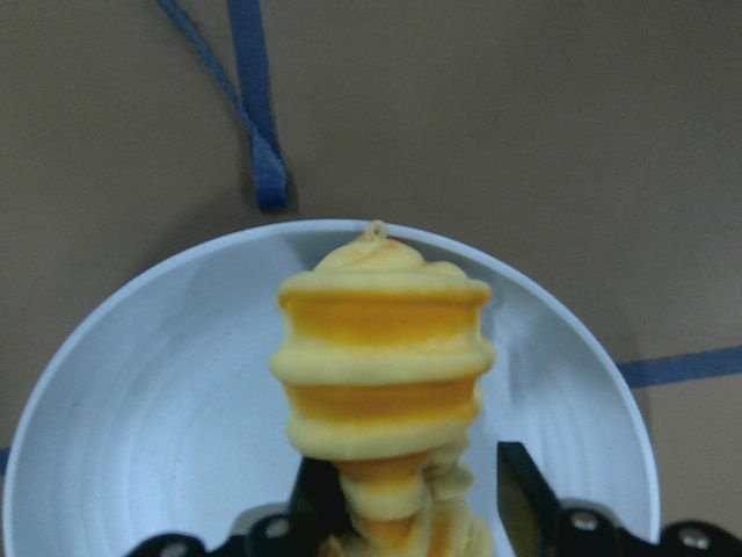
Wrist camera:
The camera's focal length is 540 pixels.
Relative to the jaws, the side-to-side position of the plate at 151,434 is 88 millimeters to the left.
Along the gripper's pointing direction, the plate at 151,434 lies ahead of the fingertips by 23 millimeters.
